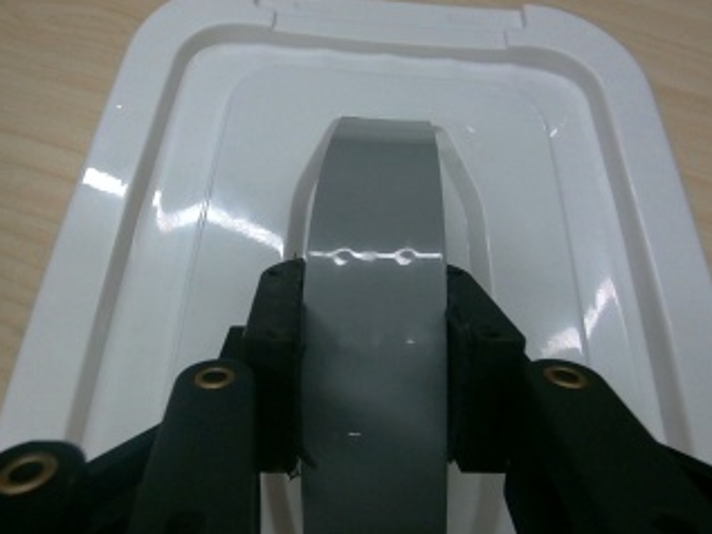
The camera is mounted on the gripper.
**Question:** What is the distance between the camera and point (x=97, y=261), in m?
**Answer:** 0.158 m

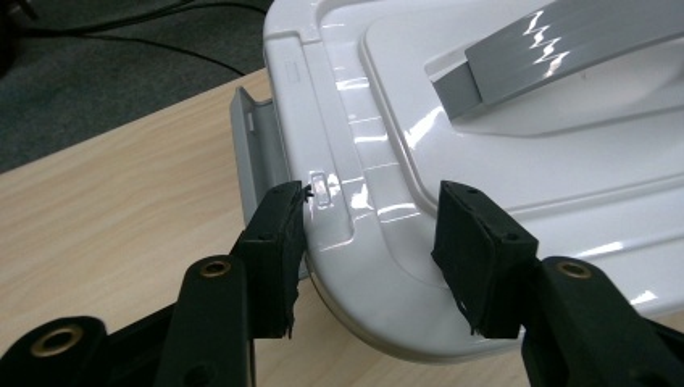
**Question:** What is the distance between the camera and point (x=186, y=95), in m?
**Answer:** 1.144 m

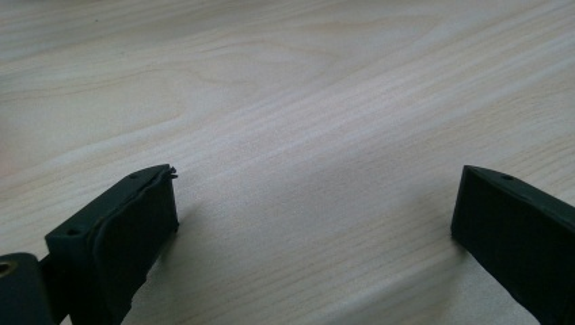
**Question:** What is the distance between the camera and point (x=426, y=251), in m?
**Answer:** 0.094 m

